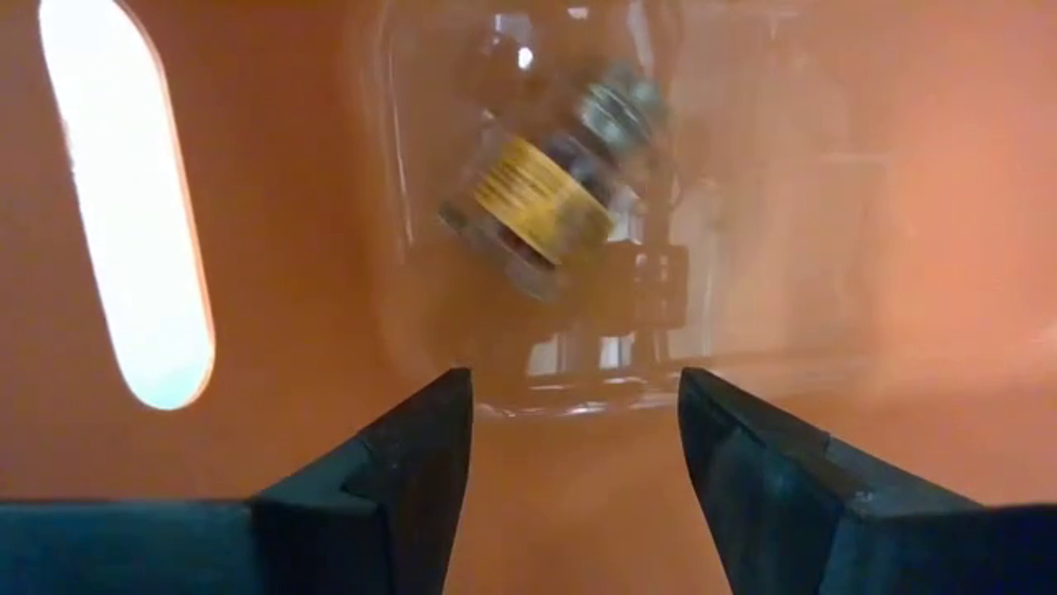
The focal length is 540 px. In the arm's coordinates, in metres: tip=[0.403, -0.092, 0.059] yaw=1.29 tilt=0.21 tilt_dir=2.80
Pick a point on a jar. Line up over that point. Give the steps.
Jar: pixel (545, 207)
Where the gripper would land: (561, 334)
Offset right in the image ≈ -0.005 m
Offset up in the image ≈ 0.040 m
Image right, in the arm's axes = (cos(yaw), sin(yaw)) = (cos(1.29), sin(1.29)) = (0.277, 0.961)
Image up, in the arm's axes = (-sin(yaw), cos(yaw)) = (-0.961, 0.277)
Move = offset right × image right + offset up × image up = -0.005 × (0.277, 0.961) + 0.040 × (-0.961, 0.277) = (-0.040, 0.006) m
Goal = tip + move = (0.403, -0.092) + (-0.040, 0.006) = (0.363, -0.086) m
Distance to move = √((-0.040)² + 0.006²) = 0.040 m
Lined up before moving (within 0.02 m)? 0.040 ≥ 0.02, so no
